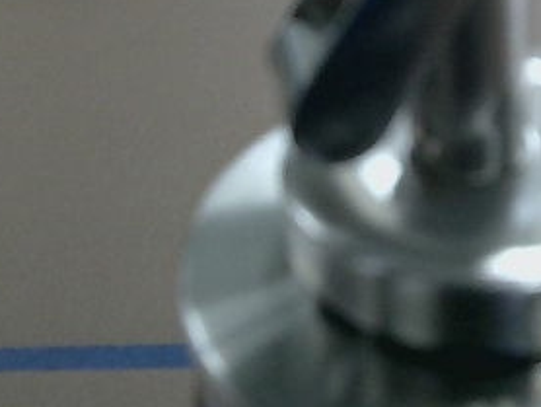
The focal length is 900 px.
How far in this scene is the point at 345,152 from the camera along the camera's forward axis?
71mm

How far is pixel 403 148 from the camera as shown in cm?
7.4

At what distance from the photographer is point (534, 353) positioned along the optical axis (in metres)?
0.064

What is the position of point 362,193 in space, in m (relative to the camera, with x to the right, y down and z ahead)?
(0.007, -0.001, 0.072)

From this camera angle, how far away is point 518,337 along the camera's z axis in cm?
6.4

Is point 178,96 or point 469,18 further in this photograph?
point 178,96

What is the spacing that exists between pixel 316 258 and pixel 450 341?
0.013 meters

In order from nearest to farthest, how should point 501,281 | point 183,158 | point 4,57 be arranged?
point 501,281 → point 183,158 → point 4,57

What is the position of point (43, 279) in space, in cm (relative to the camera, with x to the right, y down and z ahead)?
(-7.9, 2.6, 33.6)

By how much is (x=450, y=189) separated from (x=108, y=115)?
363mm

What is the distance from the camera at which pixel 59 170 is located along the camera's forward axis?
38.9cm

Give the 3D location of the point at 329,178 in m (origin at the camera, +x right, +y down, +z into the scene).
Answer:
(0.005, -0.002, 0.074)

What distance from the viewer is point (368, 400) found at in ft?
0.221

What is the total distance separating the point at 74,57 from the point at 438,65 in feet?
1.382

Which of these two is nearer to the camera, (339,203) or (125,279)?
(339,203)

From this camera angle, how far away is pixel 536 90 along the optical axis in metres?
0.078

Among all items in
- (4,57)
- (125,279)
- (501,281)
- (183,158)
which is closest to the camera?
(501,281)

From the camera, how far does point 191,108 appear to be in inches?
16.39

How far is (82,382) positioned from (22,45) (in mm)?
246

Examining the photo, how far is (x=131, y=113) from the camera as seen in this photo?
1.376 ft

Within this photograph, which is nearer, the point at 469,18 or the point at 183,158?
the point at 469,18

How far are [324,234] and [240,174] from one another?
20mm

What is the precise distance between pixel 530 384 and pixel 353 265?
0.052 feet
